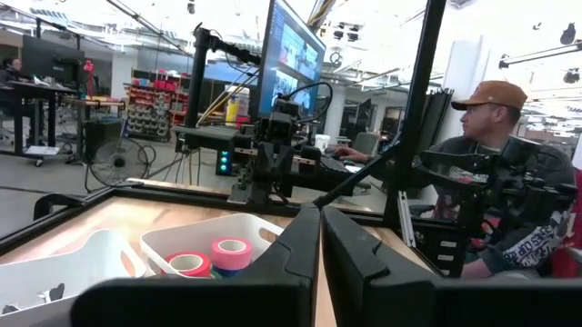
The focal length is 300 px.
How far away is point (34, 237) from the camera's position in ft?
1.570

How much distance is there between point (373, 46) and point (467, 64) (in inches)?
57.41

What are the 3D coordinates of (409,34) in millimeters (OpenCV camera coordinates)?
(1698, -1940, 4278)

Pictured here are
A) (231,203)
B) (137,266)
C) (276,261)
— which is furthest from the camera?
(231,203)

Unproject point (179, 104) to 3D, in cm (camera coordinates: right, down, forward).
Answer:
(-165.8, -89.7, 427.0)

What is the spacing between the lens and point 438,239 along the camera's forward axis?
0.738 metres

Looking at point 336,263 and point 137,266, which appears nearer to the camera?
point 336,263

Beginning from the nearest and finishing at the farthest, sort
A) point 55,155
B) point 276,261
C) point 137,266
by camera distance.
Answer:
point 276,261 → point 137,266 → point 55,155

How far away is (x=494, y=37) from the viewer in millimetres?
3394

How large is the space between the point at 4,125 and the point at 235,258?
15.258 feet

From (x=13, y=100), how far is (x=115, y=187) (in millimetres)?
3742

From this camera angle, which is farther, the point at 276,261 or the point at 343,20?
the point at 343,20

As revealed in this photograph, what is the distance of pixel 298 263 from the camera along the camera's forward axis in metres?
0.064

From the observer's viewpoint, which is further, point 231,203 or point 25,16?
point 25,16

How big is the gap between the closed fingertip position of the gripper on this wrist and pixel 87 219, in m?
0.621

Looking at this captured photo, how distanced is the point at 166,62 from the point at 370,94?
3.225m

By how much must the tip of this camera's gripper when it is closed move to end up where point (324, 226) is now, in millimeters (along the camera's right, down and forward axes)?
(0, 0, -15)

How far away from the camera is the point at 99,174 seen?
9.812 feet

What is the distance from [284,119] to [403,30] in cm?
444.6

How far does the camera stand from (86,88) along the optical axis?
3.780 m

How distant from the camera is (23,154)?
10.625ft

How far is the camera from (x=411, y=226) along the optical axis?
73.4 centimetres

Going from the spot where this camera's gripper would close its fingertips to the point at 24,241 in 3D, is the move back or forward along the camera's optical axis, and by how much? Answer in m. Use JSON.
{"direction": "forward", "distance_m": 0.351}

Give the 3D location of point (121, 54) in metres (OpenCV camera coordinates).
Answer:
(-2.687, -1.744, 4.553)

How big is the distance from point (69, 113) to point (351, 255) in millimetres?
4667

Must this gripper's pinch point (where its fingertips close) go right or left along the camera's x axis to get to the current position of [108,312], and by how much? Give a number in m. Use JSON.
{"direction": "left", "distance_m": 0.033}

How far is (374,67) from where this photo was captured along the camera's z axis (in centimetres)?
451.8
